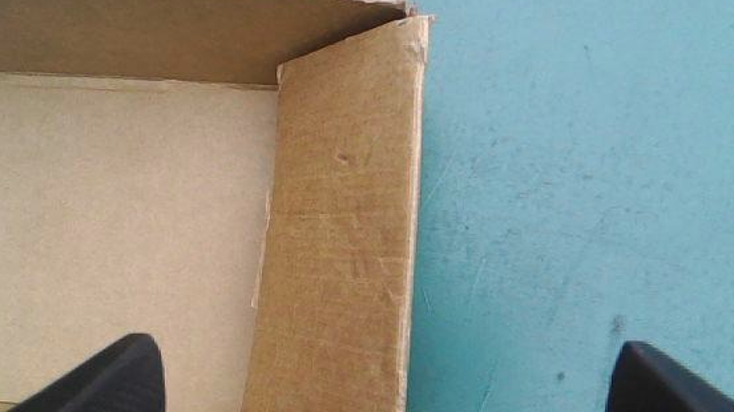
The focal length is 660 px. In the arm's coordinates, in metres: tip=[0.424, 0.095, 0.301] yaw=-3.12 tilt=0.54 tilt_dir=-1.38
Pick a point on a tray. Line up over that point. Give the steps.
Tray: pixel (334, 242)
Going straight down, the gripper lands at: (412, 356)
Error right in the image ~ -0.034 m
Error up in the image ~ 0.044 m
Image right, in the arm's axes = (cos(yaw), sin(yaw)) = (cos(-3.12), sin(-3.12)) = (-1.000, -0.022)
Image up, in the arm's axes = (-sin(yaw), cos(yaw)) = (0.022, -1.000)
Move = error right * image right + error up * image up = -0.034 * (-1.000, -0.022) + 0.044 * (0.022, -1.000) = (0.035, -0.043) m
New position = tip + move = (0.424, 0.095) + (0.035, -0.043) = (0.459, 0.052) m
Length of the move = sqrt(0.035**2 + (-0.043)**2) = 0.055 m
Lined up to begin with (within 0.02 m)? 0.055 >= 0.02, so no
